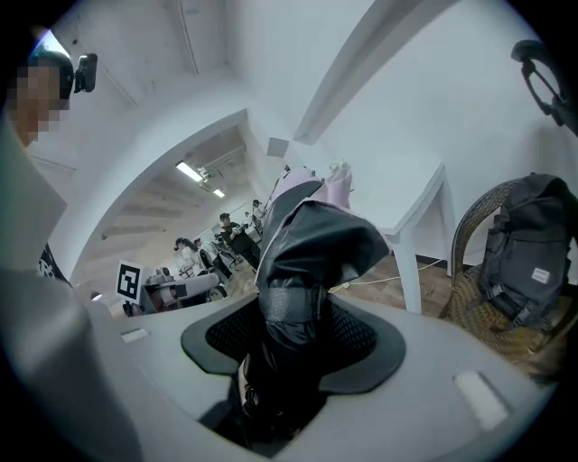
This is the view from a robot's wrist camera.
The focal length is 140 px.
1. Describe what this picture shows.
A fisheye view of a white room with a black wrapped object in the middle, a backpack on a woven chair to the right, and people in the background beyond an arch.
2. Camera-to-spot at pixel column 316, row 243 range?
The depth is 0.096 m.
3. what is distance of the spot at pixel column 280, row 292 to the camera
I'd say 0.093 m.
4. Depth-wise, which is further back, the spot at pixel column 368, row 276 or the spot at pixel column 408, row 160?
The spot at pixel column 368, row 276 lies farther out.
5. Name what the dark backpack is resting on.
A woven chair
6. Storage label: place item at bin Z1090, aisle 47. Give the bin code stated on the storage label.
Z1090
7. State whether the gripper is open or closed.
It can't be clearly seen
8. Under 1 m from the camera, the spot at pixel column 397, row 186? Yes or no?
yes
